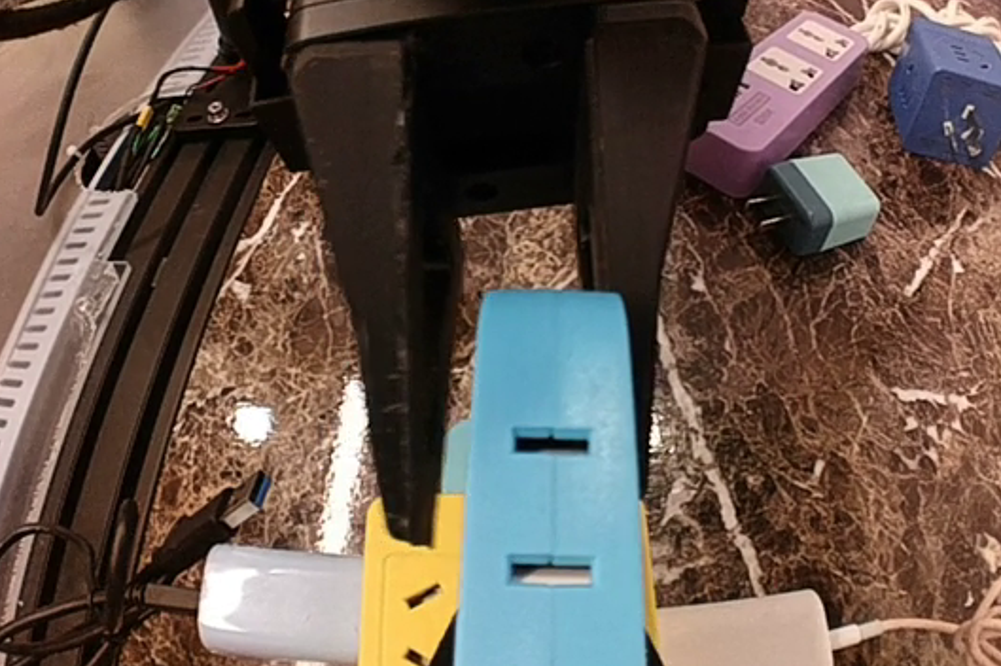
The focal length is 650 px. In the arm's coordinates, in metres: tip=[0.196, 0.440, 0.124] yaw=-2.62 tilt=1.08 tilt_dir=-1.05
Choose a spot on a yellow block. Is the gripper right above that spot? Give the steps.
Yellow block: at (413, 583)
Spot straight below the gripper: (546, 631)
Gap right in the image ~ -0.026 m
Gap up in the image ~ 0.013 m
Image right, in the arm's axes = (cos(yaw), sin(yaw)) = (cos(-2.62), sin(-2.62)) = (-0.867, -0.498)
Image up, in the arm's axes = (-sin(yaw), cos(yaw)) = (0.498, -0.867)
Move = gap right * image right + gap up * image up = -0.026 * (-0.867, -0.498) + 0.013 * (0.498, -0.867) = (0.029, 0.002) m
Target = tip + move = (0.196, 0.440) + (0.029, 0.002) = (0.225, 0.442) m
Distance to move = sqrt(0.029**2 + 0.002**2) = 0.029 m
Lined up (within 0.02 m)? 0.029 >= 0.02, so no
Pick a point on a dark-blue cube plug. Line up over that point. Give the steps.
Dark-blue cube plug: at (954, 93)
Spot straight below the gripper: (546, 631)
Gap right in the image ~ 0.219 m
Gap up in the image ~ 0.248 m
Image right, in the arm's axes = (cos(yaw), sin(yaw)) = (cos(-2.62), sin(-2.62)) = (-0.867, -0.498)
Image up, in the arm's axes = (-sin(yaw), cos(yaw)) = (0.498, -0.867)
Move = gap right * image right + gap up * image up = 0.219 * (-0.867, -0.498) + 0.248 * (0.498, -0.867) = (-0.066, -0.324) m
Target = tip + move = (0.196, 0.440) + (-0.066, -0.324) = (0.130, 0.116) m
Distance to move = sqrt((-0.066)**2 + (-0.324)**2) = 0.331 m
Lined up already (within 0.02 m)? 0.331 >= 0.02, so no
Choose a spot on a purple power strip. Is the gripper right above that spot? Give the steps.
Purple power strip: at (803, 69)
Spot straight below the gripper: (546, 631)
Gap right in the image ~ 0.141 m
Gap up in the image ~ 0.280 m
Image right, in the arm's axes = (cos(yaw), sin(yaw)) = (cos(-2.62), sin(-2.62)) = (-0.867, -0.498)
Image up, in the arm's axes = (-sin(yaw), cos(yaw)) = (0.498, -0.867)
Move = gap right * image right + gap up * image up = 0.141 * (-0.867, -0.498) + 0.280 * (0.498, -0.867) = (0.017, -0.313) m
Target = tip + move = (0.196, 0.440) + (0.017, -0.313) = (0.213, 0.127) m
Distance to move = sqrt(0.017**2 + (-0.313)**2) = 0.313 m
Lined up (within 0.02 m)? 0.313 >= 0.02, so no
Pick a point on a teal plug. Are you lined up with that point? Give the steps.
Teal plug: at (824, 207)
Spot straight below the gripper: (546, 631)
Gap right in the image ~ 0.122 m
Gap up in the image ~ 0.178 m
Image right, in the arm's axes = (cos(yaw), sin(yaw)) = (cos(-2.62), sin(-2.62)) = (-0.867, -0.498)
Image up, in the arm's axes = (-sin(yaw), cos(yaw)) = (0.498, -0.867)
Move = gap right * image right + gap up * image up = 0.122 * (-0.867, -0.498) + 0.178 * (0.498, -0.867) = (-0.017, -0.215) m
Target = tip + move = (0.196, 0.440) + (-0.017, -0.215) = (0.179, 0.225) m
Distance to move = sqrt((-0.017)**2 + (-0.215)**2) = 0.216 m
Lined up (within 0.02 m)? 0.216 >= 0.02, so no
